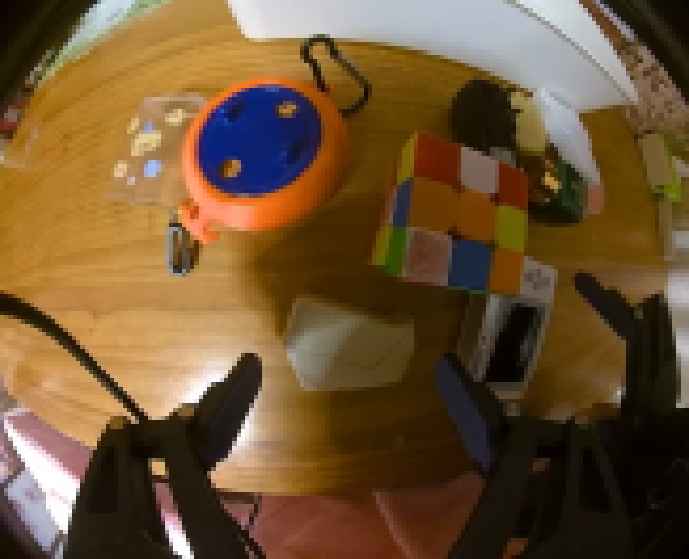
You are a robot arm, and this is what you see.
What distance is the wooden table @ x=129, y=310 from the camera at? 5.0 inches
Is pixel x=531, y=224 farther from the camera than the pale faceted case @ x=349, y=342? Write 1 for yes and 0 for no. 1
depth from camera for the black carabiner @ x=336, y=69 5.0 inches
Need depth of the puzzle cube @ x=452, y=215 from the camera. 3.4 inches
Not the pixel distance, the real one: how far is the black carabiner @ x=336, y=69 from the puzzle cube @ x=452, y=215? 5.1 inches
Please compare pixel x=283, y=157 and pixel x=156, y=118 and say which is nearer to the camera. Pixel x=283, y=157
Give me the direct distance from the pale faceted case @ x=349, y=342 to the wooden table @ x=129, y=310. 5.5 inches
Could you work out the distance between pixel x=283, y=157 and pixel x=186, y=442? 3.8 inches
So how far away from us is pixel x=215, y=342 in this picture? 5.4 inches
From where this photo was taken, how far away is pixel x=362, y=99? 5.1 inches
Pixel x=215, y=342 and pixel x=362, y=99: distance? 6.6 inches
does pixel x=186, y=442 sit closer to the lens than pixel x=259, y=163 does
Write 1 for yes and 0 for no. 1
